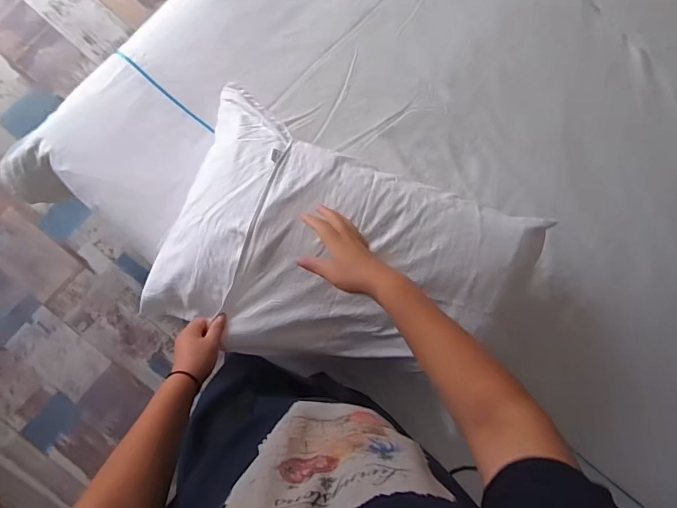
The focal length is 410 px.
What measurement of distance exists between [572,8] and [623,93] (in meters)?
0.23

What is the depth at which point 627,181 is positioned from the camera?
96.2cm

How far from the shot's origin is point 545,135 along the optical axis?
3.158ft

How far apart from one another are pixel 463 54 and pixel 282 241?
63.0cm

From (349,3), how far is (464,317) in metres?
0.72

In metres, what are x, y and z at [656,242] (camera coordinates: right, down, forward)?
(0.760, -0.028, 0.973)

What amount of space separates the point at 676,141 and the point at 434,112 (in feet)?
1.93

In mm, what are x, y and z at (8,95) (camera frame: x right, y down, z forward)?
(-995, -479, 1227)

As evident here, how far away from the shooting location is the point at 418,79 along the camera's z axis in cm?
91.5

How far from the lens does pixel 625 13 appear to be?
1.09 meters

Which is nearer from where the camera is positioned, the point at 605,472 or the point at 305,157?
the point at 305,157

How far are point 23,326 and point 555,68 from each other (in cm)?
160.7

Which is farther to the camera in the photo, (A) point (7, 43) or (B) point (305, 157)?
(A) point (7, 43)

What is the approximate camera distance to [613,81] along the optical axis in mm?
943

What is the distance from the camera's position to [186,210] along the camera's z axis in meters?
0.72

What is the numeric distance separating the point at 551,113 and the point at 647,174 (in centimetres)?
26.9

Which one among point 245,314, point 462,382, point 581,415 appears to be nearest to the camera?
point 462,382

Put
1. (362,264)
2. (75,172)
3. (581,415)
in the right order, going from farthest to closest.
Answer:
(581,415) → (75,172) → (362,264)

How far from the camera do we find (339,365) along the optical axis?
0.78 metres

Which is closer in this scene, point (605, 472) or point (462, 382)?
point (462, 382)

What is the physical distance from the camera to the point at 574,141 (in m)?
0.96

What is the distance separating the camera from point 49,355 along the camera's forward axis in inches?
48.11

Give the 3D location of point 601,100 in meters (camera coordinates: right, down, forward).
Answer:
(0.610, -0.356, 0.944)
